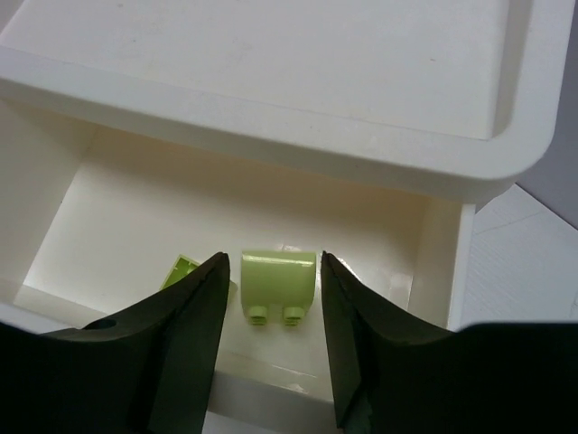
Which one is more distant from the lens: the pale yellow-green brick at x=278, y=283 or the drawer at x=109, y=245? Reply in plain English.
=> I think the drawer.
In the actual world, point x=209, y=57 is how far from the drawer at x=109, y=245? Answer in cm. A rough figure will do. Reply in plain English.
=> 13cm
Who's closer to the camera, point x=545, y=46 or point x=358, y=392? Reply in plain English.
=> It looks like point x=358, y=392 is nearer.
